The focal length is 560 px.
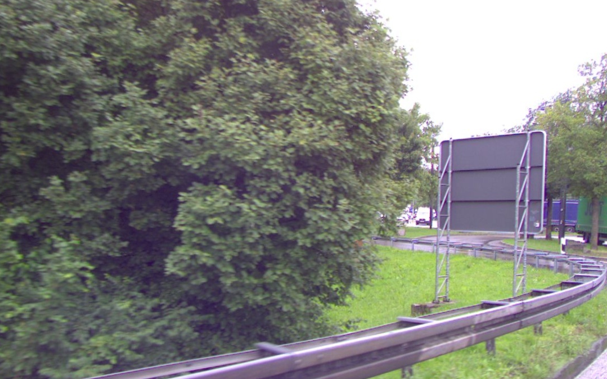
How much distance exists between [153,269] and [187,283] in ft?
5.68

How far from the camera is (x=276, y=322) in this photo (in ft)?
29.1

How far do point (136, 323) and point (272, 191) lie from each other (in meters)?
3.01

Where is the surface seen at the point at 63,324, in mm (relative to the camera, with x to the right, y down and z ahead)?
(-2929, 1583, 6397)

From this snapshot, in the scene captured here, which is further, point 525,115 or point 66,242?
point 525,115

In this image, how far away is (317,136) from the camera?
22.9 feet

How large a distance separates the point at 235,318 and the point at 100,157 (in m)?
3.00

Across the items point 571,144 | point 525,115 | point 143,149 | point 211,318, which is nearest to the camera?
point 143,149

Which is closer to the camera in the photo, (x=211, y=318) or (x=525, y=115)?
(x=211, y=318)

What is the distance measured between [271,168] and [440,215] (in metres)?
8.61

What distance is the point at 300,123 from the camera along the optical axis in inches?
278

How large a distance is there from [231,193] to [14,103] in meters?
2.88

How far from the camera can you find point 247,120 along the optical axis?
7653 millimetres

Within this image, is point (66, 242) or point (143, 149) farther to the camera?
point (143, 149)

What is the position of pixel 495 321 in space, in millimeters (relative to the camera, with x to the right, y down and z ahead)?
(1918, 1297, 5950)

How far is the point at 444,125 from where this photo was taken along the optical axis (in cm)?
6180

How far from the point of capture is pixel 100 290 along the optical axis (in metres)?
7.24

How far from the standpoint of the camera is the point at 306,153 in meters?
7.05

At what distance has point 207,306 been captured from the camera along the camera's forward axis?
337 inches

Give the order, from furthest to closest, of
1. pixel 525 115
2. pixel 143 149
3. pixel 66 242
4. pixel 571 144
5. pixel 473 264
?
pixel 525 115 > pixel 571 144 > pixel 473 264 > pixel 143 149 > pixel 66 242

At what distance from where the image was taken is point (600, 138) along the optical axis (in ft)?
114

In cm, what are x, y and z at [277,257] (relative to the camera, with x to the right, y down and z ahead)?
(-35, 86, 729)

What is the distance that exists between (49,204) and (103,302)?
1677mm
